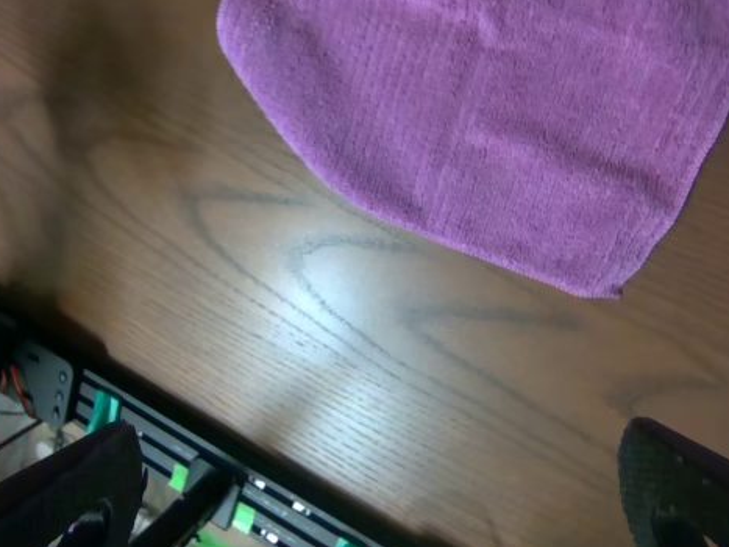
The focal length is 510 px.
[request] Let me know the depth of the point at column 155, row 172.
[reply] It's 39.6 centimeters away.
[request] Check the photo: how much farther is the point at column 386, row 19 than the point at column 110, row 446?
[reply] It's 22.9 centimeters farther away.
[request] Is the point at column 66, row 468 farther from the camera than the point at column 219, row 44?
[reply] no
[request] Not the pixel distance, the real one: how far is the point at column 66, row 468 from the point at column 386, row 19?
[reply] About 30.9 centimeters.
[request] Estimate depth: the point at column 224, row 49.
[reply] Its depth is about 34.8 centimeters.
[request] I want to know how far the point at column 244, row 92 is from the point at column 110, row 446.
[reply] roughly 31.7 centimeters
[request] Give an estimate of the distance between the point at column 224, row 49 and the point at column 219, row 44.
[reply] Estimated: 1.3 centimeters.
